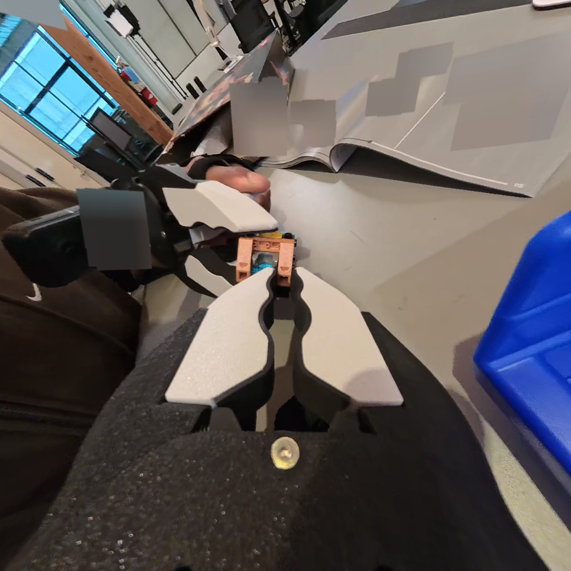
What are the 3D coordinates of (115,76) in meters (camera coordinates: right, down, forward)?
(-1.490, -1.832, 2.101)

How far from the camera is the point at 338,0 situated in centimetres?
159.7

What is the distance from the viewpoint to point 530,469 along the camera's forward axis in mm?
97

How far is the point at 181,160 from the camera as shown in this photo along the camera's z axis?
51.4cm

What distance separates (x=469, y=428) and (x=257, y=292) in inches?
3.18

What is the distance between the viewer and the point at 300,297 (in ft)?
0.34

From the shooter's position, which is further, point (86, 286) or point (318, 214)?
point (86, 286)

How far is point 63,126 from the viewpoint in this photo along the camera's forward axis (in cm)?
392.7

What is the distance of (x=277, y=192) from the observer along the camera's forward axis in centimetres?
31.9

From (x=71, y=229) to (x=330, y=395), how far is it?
0.20 metres

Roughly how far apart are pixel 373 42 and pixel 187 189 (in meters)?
0.46

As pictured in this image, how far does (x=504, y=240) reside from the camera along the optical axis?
144 mm

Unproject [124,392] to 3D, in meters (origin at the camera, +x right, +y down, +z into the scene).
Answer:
(-0.043, 0.029, 0.064)

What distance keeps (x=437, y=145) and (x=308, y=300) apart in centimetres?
17.9

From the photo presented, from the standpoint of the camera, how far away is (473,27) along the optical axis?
0.27 meters

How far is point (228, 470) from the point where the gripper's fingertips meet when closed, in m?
0.11

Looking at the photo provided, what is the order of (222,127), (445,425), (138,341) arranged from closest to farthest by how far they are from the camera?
1. (445,425)
2. (138,341)
3. (222,127)

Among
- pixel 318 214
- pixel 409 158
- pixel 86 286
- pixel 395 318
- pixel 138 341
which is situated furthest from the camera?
pixel 138 341

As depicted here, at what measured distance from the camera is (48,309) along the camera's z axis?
0.22 metres

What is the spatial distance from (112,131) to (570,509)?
3.00m

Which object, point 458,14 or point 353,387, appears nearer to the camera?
point 353,387

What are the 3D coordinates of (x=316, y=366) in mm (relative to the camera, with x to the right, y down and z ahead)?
(9, 25, 73)

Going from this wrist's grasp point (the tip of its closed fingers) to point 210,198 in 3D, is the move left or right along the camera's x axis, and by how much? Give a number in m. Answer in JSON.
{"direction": "left", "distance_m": 0.044}

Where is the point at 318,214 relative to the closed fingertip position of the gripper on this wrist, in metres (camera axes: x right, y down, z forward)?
(0.034, -0.065, 0.105)

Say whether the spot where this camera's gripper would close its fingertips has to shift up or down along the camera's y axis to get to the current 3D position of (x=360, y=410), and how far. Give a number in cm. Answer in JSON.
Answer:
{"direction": "down", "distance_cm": 4.1}

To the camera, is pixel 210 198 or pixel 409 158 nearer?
pixel 210 198

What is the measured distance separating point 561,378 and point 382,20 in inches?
23.87
